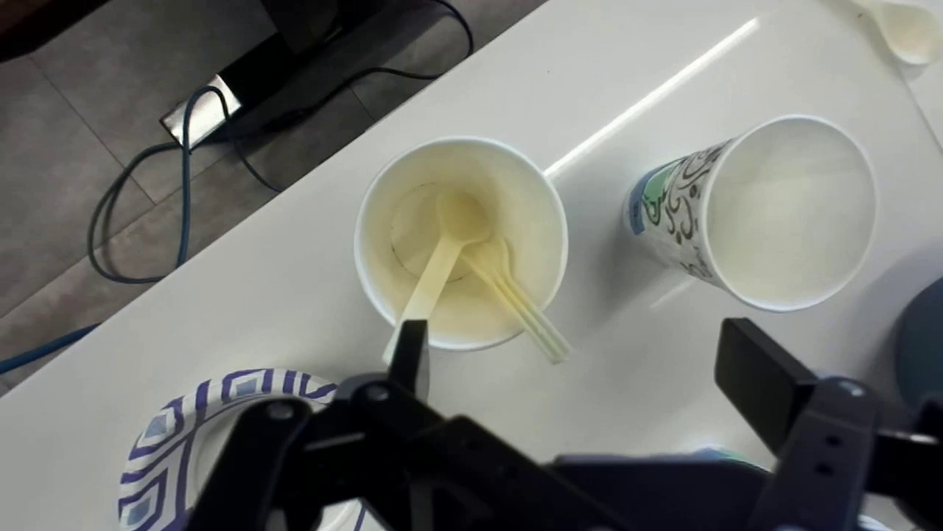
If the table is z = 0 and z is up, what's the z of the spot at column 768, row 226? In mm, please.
about 55 millimetres
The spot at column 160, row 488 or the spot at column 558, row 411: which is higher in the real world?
the spot at column 160, row 488
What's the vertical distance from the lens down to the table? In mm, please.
about 330 millimetres
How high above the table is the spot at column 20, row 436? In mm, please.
about 0 millimetres
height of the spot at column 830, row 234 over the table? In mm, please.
about 95 millimetres
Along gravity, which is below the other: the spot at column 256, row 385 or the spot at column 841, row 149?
the spot at column 256, row 385
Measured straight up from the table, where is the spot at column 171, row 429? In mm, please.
about 36 millimetres
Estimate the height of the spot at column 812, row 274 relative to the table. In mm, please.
about 101 millimetres
